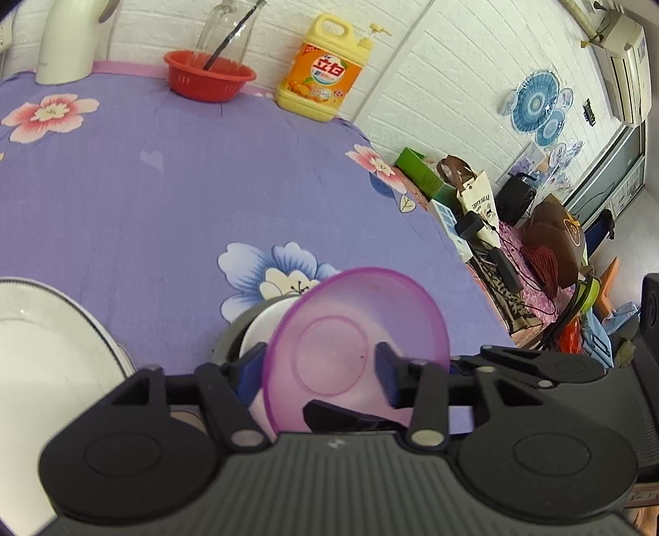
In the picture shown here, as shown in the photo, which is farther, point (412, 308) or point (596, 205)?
point (596, 205)

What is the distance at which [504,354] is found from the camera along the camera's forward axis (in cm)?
16.1

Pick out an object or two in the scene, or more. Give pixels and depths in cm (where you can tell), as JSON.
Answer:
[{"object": "translucent purple bowl", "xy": [354, 342]}, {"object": "white bowl", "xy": [263, 325], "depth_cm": 16.5}]

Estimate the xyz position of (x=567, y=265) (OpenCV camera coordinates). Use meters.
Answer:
(0.977, -0.037, 1.056)

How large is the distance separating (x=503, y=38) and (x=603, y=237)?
2491 mm

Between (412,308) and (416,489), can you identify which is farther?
(412,308)

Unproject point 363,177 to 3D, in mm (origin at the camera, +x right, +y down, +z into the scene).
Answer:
(39, -163, 502)

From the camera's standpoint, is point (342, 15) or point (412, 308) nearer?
point (412, 308)

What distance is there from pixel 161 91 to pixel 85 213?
35.2 cm

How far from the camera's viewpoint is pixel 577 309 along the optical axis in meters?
0.892

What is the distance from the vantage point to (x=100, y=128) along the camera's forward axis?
0.881ft

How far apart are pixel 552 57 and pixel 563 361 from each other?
1.263m

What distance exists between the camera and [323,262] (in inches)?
12.30

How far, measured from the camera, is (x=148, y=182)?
25.8 centimetres

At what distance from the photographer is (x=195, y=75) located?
1.259 ft

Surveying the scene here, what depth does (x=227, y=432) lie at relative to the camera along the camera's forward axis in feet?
0.196

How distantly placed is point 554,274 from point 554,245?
160mm

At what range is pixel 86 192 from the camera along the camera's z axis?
0.208 metres
